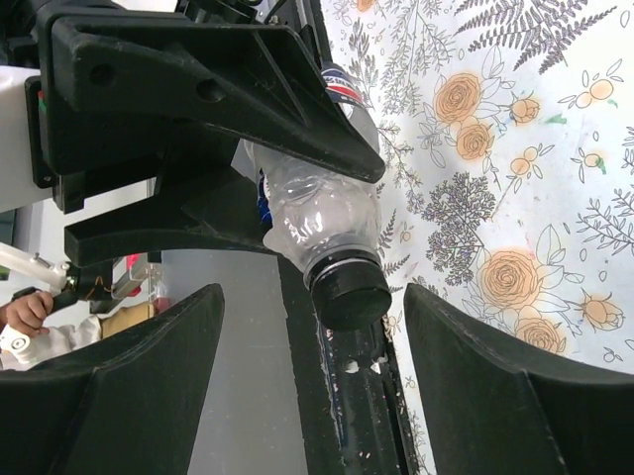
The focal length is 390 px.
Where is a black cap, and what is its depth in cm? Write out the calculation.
Position in the image: (351, 296)
Endpoints: (315, 306), (386, 282)
Size in the image = √((386 − 315)² + (306 − 282)²) = 75 px
Real size ≈ 2.8 cm
Depth = focal length × real size ÷ size in the image = 390 × 2.8 ÷ 75 = 14.6 cm
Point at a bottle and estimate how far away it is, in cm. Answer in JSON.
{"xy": [320, 215], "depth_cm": 15.7}
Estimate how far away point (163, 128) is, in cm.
16.9
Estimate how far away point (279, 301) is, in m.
0.456
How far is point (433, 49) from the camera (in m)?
0.327
